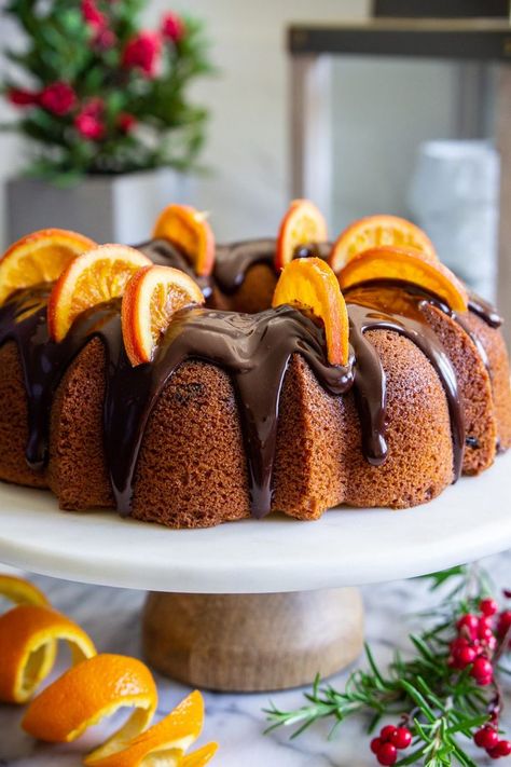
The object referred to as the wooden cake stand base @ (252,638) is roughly 9.4 centimeters long.
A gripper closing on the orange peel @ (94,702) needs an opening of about 3.8 centimeters.
